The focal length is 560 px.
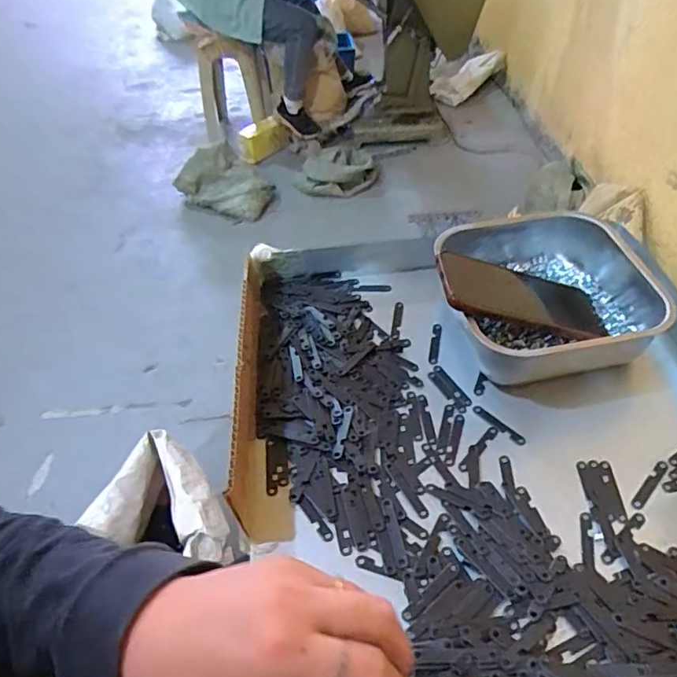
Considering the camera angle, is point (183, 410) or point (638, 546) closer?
point (638, 546)

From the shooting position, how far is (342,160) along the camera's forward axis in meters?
2.397

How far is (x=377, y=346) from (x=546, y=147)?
2.418 m

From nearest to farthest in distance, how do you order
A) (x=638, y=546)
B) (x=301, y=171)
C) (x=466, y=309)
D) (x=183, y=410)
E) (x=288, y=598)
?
(x=288, y=598) < (x=638, y=546) < (x=466, y=309) < (x=183, y=410) < (x=301, y=171)

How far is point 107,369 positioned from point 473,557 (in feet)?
5.148

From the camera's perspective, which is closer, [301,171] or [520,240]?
[520,240]

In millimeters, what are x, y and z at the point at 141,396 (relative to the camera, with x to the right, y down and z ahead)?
(-558, 167, 1612)

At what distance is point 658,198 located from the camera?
69.91 inches

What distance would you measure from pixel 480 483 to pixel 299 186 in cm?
208.4

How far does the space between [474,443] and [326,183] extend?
2.070 meters

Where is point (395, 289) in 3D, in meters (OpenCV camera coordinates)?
(0.060, -0.051, 0.587)

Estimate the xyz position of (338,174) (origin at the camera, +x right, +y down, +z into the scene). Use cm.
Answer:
(0.3, -68.6, 237.6)

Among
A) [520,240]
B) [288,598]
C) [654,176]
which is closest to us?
[288,598]

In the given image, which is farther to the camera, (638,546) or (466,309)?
(466,309)

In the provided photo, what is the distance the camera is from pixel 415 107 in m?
2.563

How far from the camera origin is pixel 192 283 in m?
1.924

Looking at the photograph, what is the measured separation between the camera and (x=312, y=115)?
2.485 m

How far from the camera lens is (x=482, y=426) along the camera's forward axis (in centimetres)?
46.1

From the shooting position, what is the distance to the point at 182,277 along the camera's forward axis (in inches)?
76.63

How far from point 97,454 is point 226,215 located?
1073 mm

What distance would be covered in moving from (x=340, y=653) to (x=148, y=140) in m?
2.796

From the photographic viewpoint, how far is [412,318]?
0.556m

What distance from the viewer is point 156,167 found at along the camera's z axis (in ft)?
8.718
